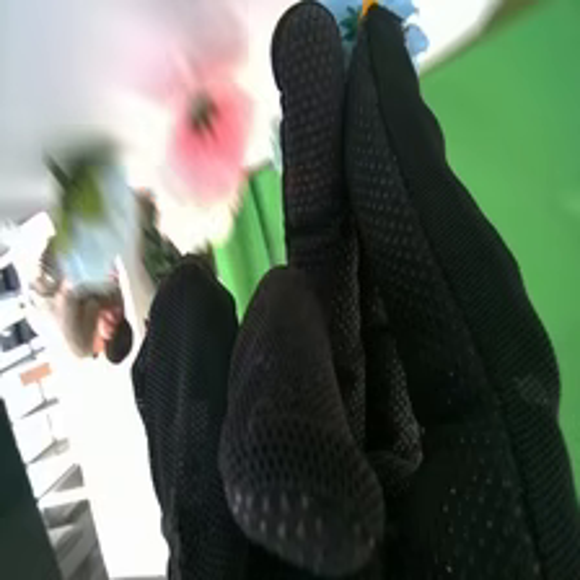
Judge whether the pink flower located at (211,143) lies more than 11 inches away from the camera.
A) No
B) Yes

A) No

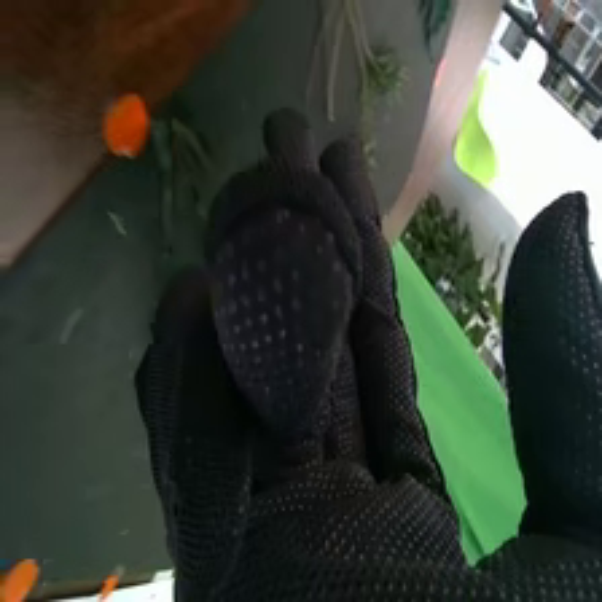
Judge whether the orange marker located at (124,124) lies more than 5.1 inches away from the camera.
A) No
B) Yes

A) No

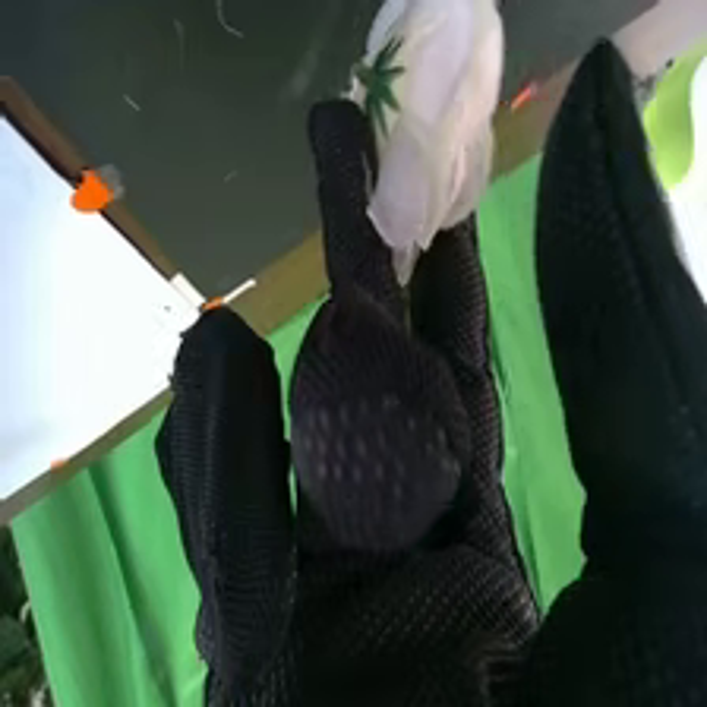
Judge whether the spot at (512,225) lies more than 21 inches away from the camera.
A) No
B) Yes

B) Yes

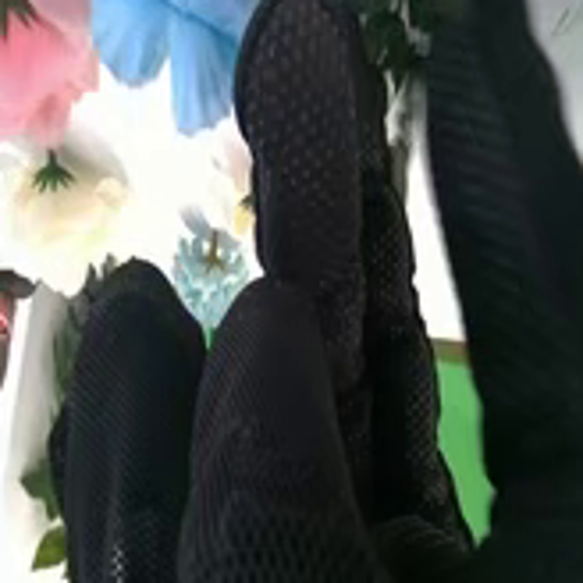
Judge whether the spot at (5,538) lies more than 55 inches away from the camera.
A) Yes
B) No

A) Yes

